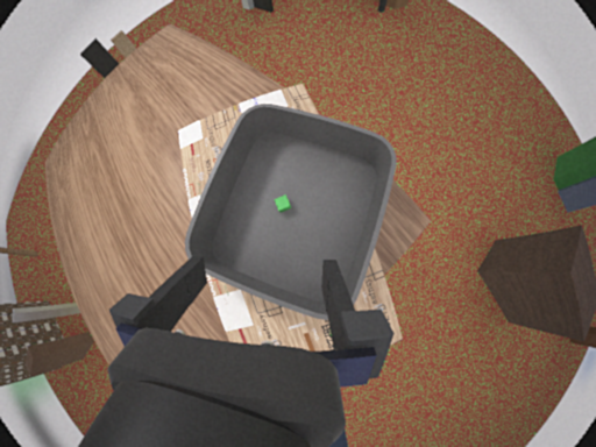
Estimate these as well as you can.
> Which of the two, the point at (532, 271) or the block located at (283, 204), is further from the camera? Return JSON.
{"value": "point at (532, 271)"}
> Distance from camera to the point at (346, 63) minus distance to the bin located at (317, 219): what is it (centimetres)? Return JSON.
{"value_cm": 110.2}
> The point at (151, 179): less than 16 cm from camera? Return JSON.
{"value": false}
> Which is further into the scene, the point at (487, 210) or the point at (194, 194)? Return JSON.
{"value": "point at (487, 210)"}
> Can you estimate how far the block located at (283, 204) is from the point at (487, 210) (centimetres)? Return JSON.
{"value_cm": 165.5}
> Could you work out the distance between the bin located at (317, 219) and the point at (151, 179) (centimetres)? Return JSON.
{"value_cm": 32.9}
